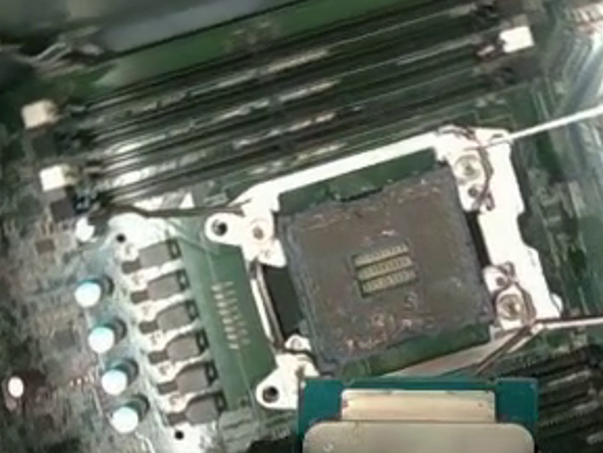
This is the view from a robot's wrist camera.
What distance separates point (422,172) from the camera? 26.5 centimeters
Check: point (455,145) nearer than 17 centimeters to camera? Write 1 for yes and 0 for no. 0
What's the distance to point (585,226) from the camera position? 26.5 centimeters
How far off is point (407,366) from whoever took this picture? 27.0 centimeters
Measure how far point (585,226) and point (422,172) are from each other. 5.7 centimeters
